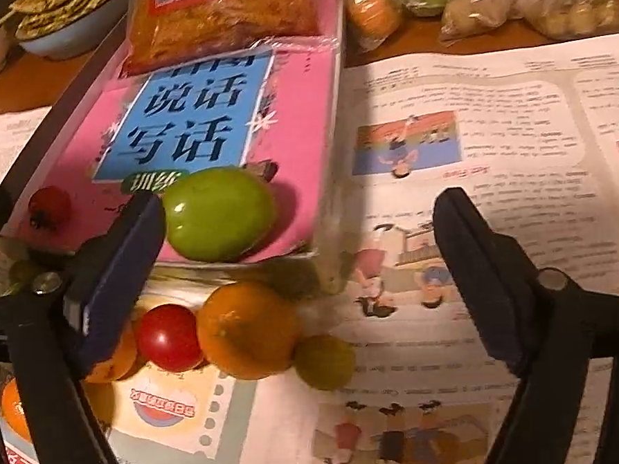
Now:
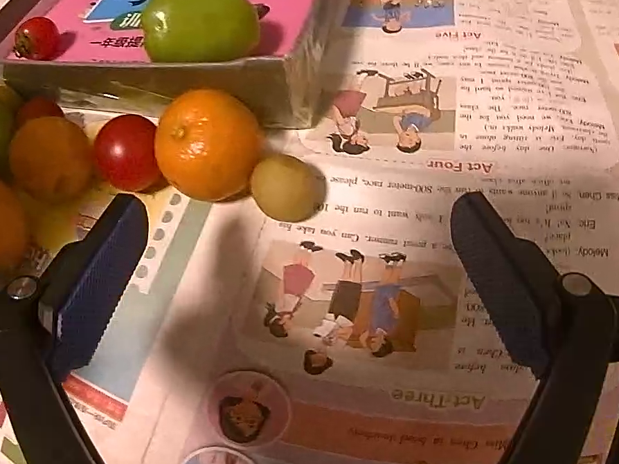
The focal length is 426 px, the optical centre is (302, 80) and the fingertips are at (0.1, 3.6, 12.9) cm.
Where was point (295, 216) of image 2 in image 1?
[338, 383]
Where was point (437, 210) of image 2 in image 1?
[465, 358]
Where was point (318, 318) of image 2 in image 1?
out of view
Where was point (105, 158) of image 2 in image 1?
[151, 345]
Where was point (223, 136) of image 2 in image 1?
[263, 332]
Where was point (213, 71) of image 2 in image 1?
[242, 269]
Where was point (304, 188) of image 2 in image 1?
[343, 363]
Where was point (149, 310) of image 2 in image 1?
out of view
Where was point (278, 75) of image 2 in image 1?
[305, 267]
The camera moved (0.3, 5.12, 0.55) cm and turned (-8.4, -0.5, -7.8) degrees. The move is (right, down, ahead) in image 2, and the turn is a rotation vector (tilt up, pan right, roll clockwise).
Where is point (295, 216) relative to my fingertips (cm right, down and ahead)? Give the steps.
Same point in image 1: (338, 383)
Lens distortion: too large to triangulate
Depth by eye ≈ 14.4 cm
Right of the camera = (x - centre x) · depth / focal length = (295 - 302) · 14.4 / 426 = -0.2 cm
Down from the camera = (y - centre y) · depth / focal length = (216 - 80) · 14.4 / 426 = 4.6 cm
From the fingertips = (right, down, depth) - fingertips = (-0.2, 4.6, 14.4) - (0.1, 3.6, 12.9) = (-0.3, 1.0, 1.5) cm
Between the fingers? maybe
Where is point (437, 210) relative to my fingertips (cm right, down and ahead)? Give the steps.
Same point in image 1: (465, 358)
Lens distortion: too large to triangulate
Depth by eye ≈ 14.2 cm
Right of the camera ≈ 4.8 cm
Down from the camera ≈ 4.6 cm
From the fingertips = (right, down, depth) - fingertips = (4.8, 4.6, 14.2) - (0.1, 3.6, 12.9) = (4.7, 1.0, 1.3) cm
Between the fingers? maybe
